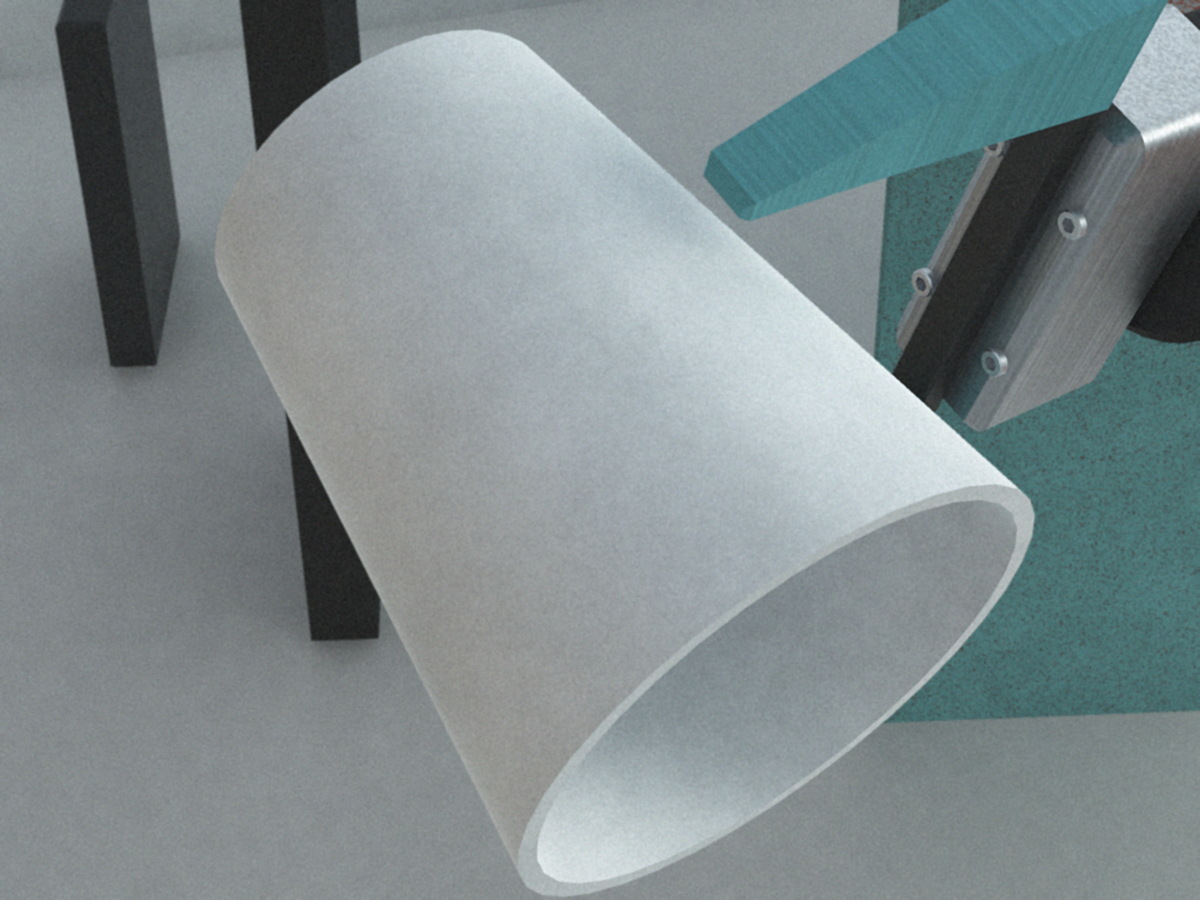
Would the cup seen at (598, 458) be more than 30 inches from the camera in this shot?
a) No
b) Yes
a

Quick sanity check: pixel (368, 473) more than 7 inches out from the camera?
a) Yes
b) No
a

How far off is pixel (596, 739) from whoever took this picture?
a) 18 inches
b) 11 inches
b

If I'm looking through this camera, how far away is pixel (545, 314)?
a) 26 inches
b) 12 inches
b

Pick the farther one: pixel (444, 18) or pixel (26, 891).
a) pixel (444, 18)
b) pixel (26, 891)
a

